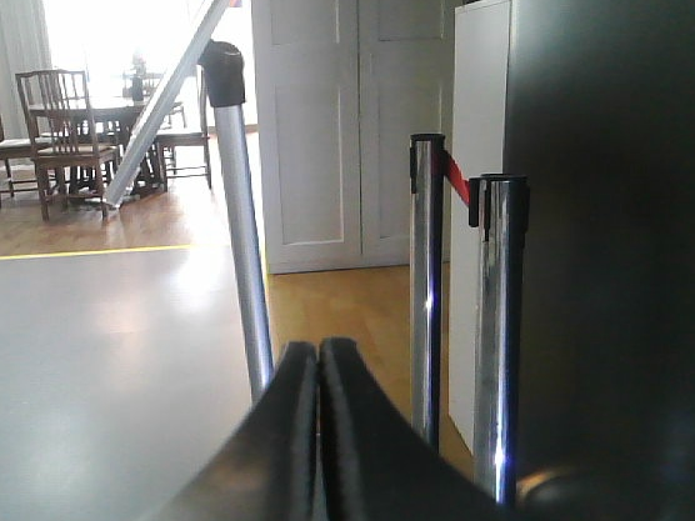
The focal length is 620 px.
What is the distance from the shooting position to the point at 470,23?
129.7cm

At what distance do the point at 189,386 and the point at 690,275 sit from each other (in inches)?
61.40

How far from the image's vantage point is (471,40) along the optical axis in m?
1.303

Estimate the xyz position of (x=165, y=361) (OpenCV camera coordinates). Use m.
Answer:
(-0.609, 0.339, 2.058)

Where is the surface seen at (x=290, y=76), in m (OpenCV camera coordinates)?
(-0.217, -0.701, 2.315)

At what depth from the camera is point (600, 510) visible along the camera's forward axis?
2.927 feet

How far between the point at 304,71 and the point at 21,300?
1.518 meters

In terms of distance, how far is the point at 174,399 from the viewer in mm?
1873

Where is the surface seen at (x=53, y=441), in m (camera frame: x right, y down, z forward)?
(-0.820, 0.504, 1.716)

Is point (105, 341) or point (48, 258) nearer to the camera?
point (105, 341)

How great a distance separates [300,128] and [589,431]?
1.740 metres

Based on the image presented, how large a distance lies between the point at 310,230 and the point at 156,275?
2.487ft

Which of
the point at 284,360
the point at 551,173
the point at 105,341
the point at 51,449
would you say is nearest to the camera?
the point at 284,360

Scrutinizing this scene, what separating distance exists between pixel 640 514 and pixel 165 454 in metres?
1.232

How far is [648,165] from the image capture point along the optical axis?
2.363ft

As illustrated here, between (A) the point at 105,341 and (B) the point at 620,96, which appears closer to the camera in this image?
(B) the point at 620,96

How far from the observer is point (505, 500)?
0.924 metres

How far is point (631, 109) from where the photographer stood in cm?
73.9

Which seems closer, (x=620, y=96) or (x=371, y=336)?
(x=620, y=96)

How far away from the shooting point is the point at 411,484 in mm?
72

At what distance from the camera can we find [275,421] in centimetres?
8.7

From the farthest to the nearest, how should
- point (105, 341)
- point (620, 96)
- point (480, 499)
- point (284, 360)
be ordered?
point (105, 341) → point (620, 96) → point (284, 360) → point (480, 499)

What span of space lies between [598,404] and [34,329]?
2106 mm
